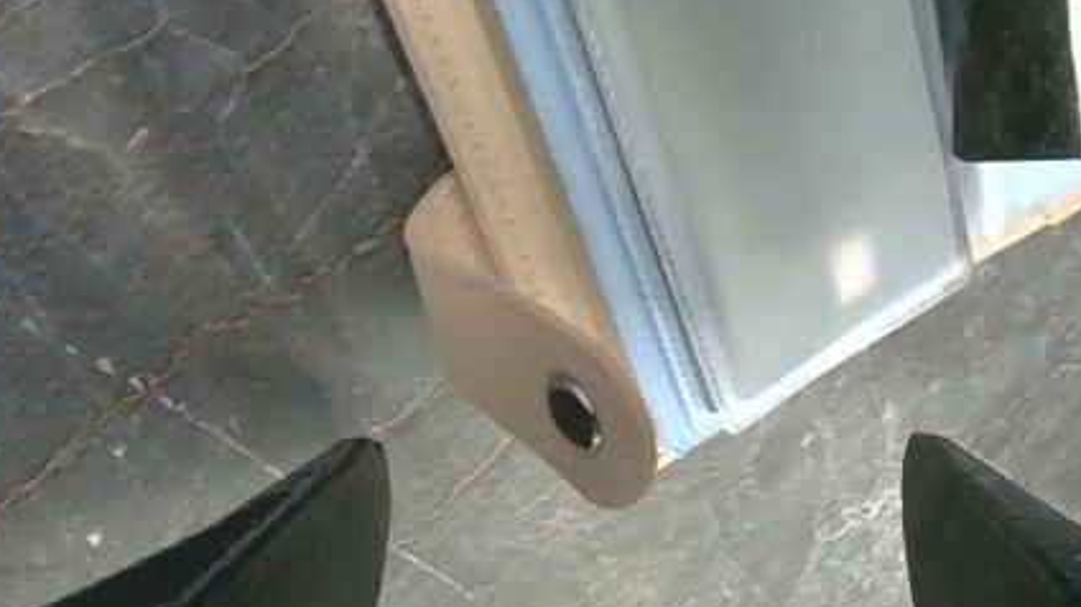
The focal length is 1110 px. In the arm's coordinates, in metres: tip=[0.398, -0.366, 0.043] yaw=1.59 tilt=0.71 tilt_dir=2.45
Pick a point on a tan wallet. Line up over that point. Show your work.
Tan wallet: pixel (521, 327)
Going straight down, the gripper lands at: (552, 383)
Offset right in the picture ≈ -0.020 m
Offset up in the picture ≈ 0.025 m
Picture right, in the arm's axes = (cos(yaw), sin(yaw)) = (cos(1.59), sin(1.59)) = (-0.019, 1.000)
Picture up, in the arm's axes = (-sin(yaw), cos(yaw)) = (-1.000, -0.019)
Move = offset right × picture right + offset up × picture up = -0.020 × (-0.019, 1.000) + 0.025 × (-1.000, -0.019) = (-0.025, -0.020) m
New position = tip + move = (0.398, -0.366) + (-0.025, -0.020) = (0.373, -0.386) m
Distance to move = √((-0.025)² + (-0.020)²) = 0.032 m
Lined up before moving (within 0.02 m)? 0.032 ≥ 0.02, so no
